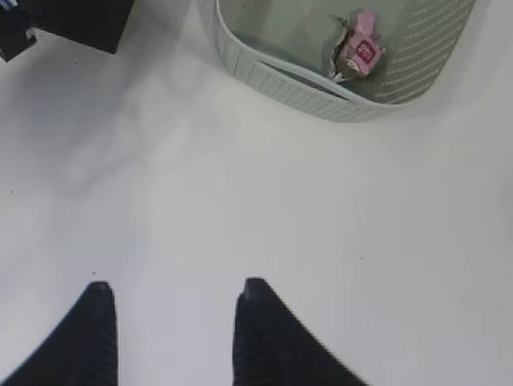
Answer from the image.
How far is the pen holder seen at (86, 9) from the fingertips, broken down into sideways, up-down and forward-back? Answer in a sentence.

It's 5.1 cm left, 1.6 cm up and 29.1 cm forward.

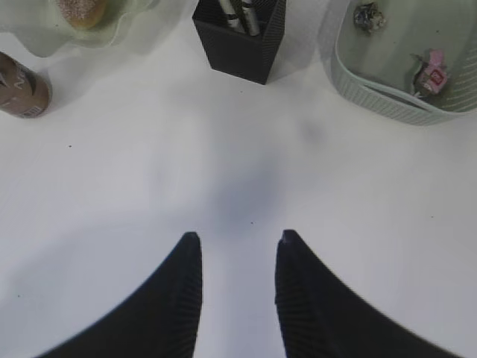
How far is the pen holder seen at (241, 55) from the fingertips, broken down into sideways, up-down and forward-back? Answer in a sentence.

It's 1.1 cm right, 1.8 cm up and 29.7 cm forward.

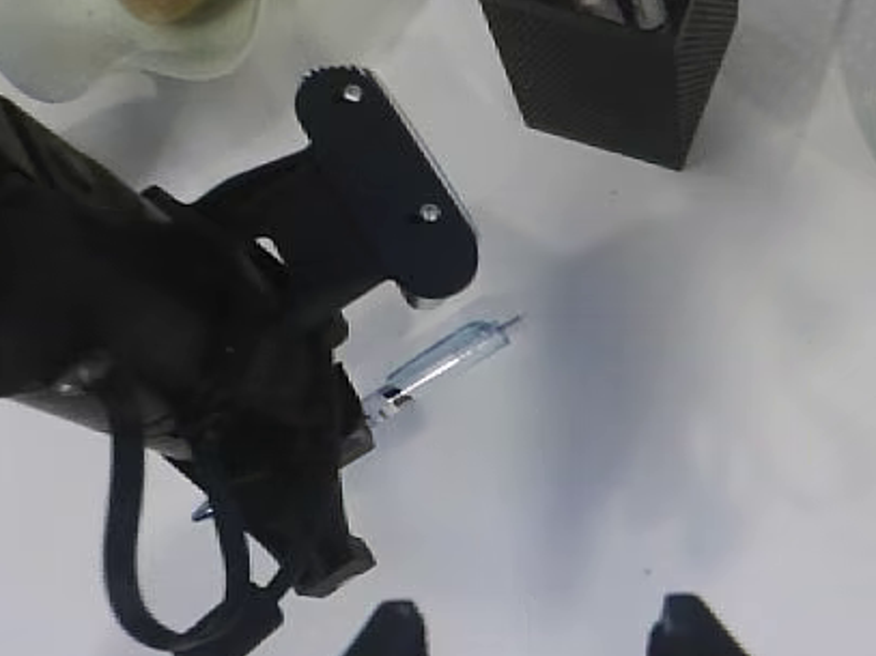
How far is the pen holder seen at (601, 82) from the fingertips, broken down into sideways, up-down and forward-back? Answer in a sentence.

It's 3.2 cm right, 2.1 cm up and 29.7 cm forward.

